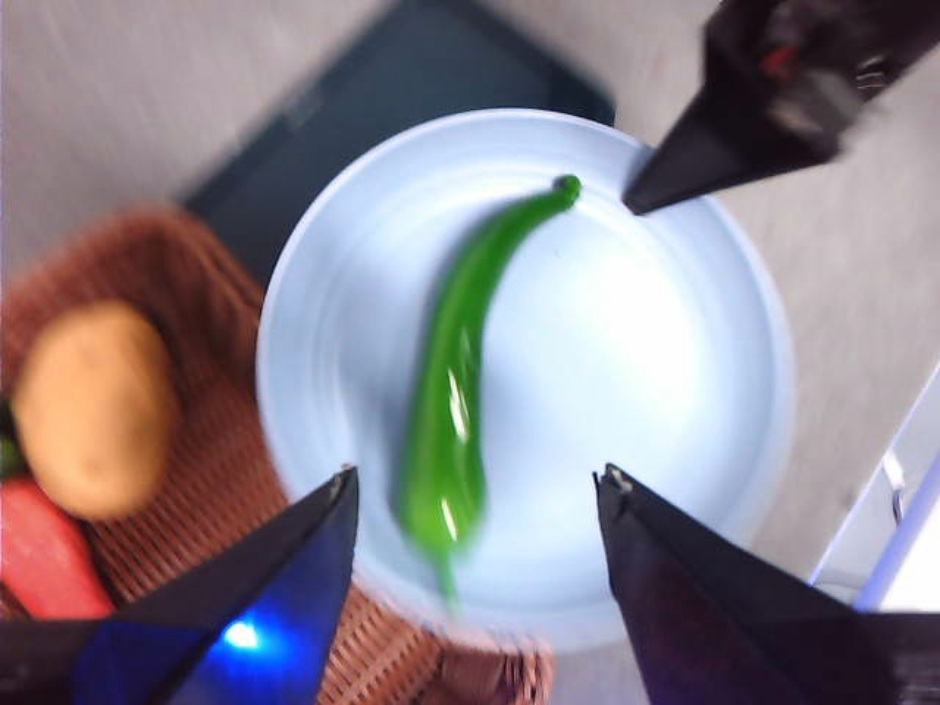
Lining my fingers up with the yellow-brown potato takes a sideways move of 16.5 centimeters left.
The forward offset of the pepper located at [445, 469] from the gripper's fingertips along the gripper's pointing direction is 10.8 centimeters.
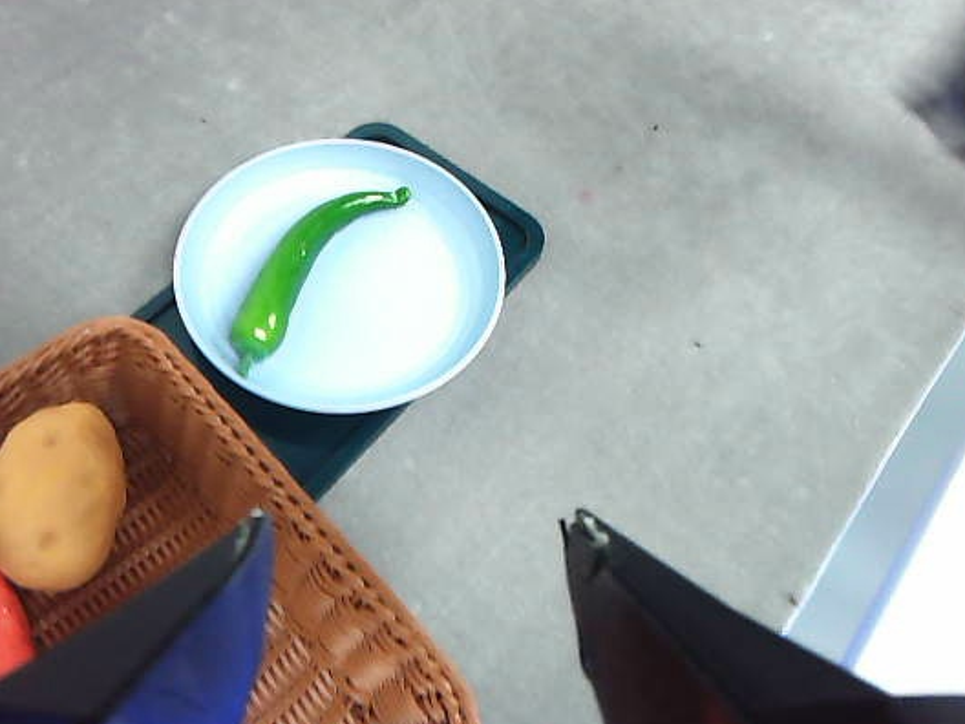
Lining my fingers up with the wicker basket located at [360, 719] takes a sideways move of 3.0 centimeters left.
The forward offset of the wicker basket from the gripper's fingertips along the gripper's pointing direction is 21.3 centimeters.
